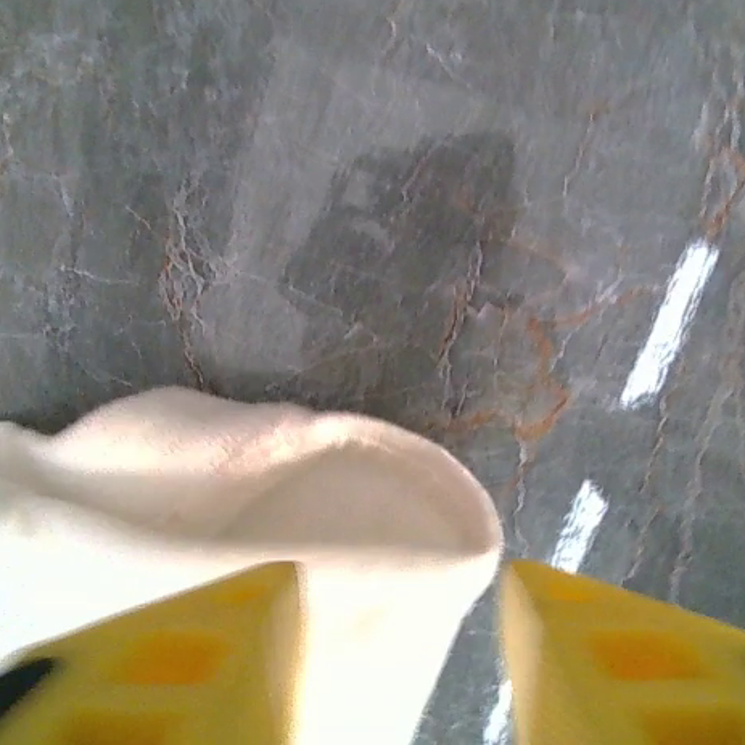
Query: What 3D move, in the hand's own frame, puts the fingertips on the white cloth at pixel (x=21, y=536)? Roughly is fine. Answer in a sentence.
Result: Move the gripper 8 centimeters to the left, 2 centimeters down and 3 centimeters forward.
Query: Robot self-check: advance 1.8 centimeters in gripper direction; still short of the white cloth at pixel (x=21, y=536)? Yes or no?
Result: yes
